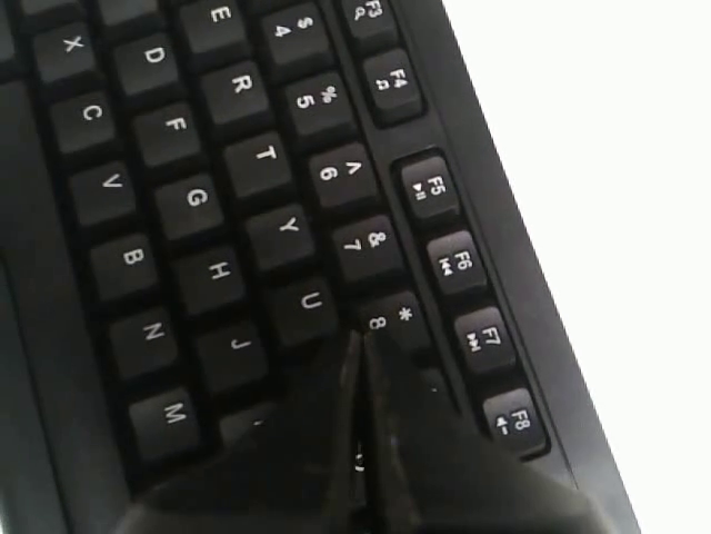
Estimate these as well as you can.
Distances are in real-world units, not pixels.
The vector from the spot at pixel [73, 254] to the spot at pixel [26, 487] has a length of 0.054m.
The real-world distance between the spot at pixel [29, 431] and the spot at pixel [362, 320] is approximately 0.080m.
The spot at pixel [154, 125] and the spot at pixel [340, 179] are 0.047m apart.
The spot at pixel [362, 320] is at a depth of 0.125m.
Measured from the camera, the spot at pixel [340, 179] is 0.130m away.
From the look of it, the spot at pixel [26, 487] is 0.125m from the camera.
